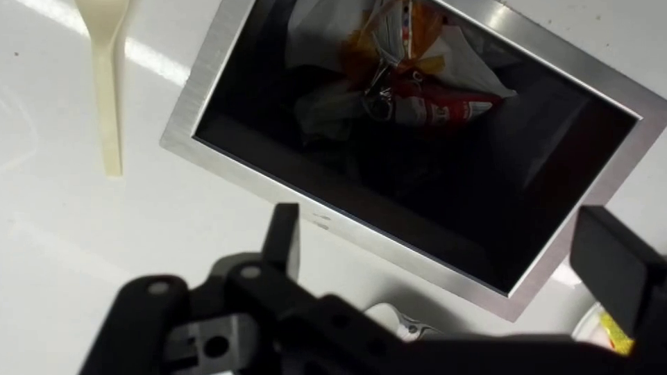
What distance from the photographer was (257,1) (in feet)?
1.026

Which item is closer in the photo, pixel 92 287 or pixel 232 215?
pixel 232 215

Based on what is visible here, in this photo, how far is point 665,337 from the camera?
0.088m

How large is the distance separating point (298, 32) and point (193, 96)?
0.940ft

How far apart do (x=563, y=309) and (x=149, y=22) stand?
349mm

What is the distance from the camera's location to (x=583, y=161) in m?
0.349

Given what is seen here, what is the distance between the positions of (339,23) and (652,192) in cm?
38.6

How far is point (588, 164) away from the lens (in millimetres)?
345

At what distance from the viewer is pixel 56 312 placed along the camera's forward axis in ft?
1.313

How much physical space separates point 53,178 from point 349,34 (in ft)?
1.242

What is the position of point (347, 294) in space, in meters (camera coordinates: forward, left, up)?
(0.382, -0.010, -0.080)

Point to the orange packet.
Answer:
(424, 29)

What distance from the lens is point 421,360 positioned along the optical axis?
0.081 meters

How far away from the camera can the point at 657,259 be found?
4.99 inches

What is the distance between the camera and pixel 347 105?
0.670 m

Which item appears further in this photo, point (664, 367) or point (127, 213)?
point (127, 213)

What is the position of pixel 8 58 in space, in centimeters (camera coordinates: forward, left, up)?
(33.2, 21.2, 8.4)

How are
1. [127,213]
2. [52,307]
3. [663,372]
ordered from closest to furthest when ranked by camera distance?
[663,372], [127,213], [52,307]
